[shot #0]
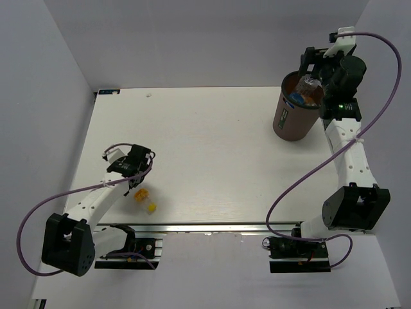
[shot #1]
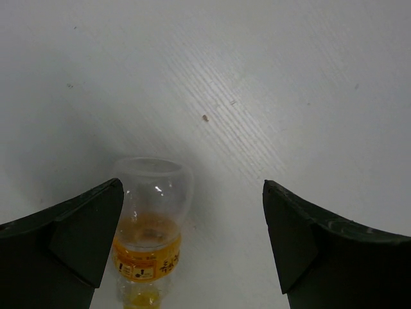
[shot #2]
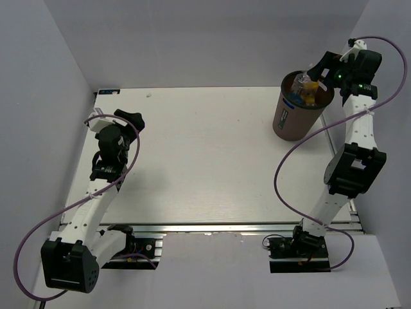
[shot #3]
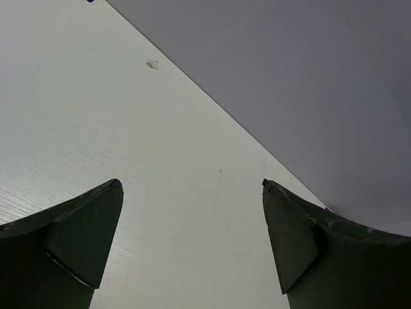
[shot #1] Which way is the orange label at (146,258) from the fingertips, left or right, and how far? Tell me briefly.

That's 3.4 centimetres left.

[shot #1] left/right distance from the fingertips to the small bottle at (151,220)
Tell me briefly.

3.6 centimetres left, more or less.

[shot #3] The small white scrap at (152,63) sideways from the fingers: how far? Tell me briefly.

Roughly 9.8 centimetres left.

